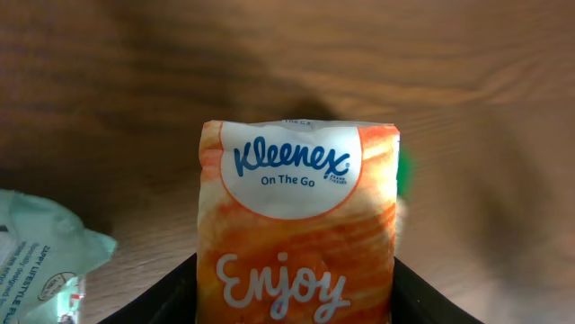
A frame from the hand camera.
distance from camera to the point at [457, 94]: 11.0 in
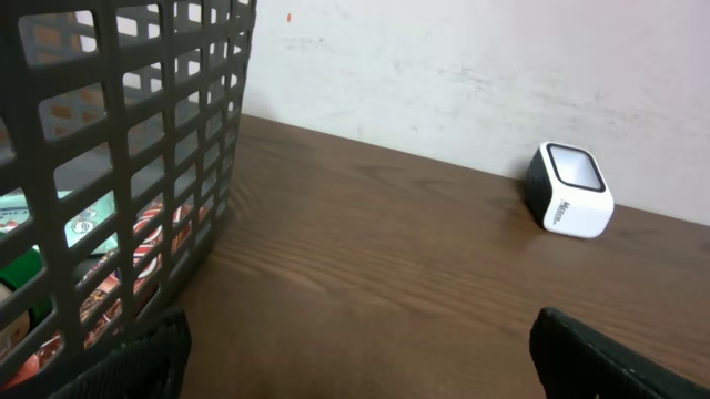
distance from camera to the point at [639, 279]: 16.8 in
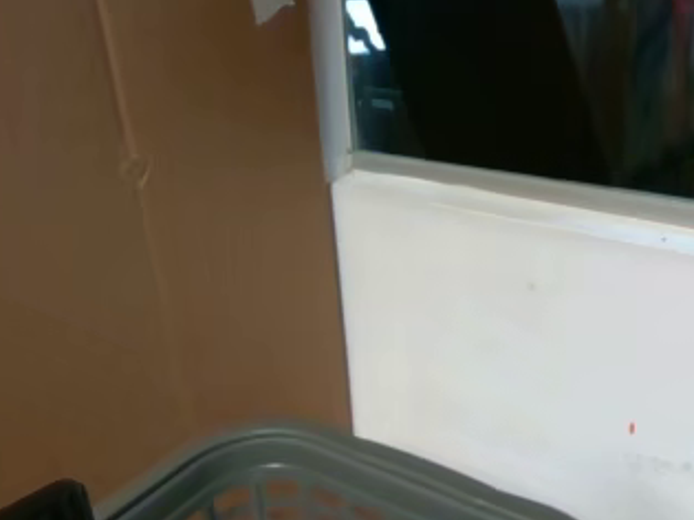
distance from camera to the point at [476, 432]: 30.0 in
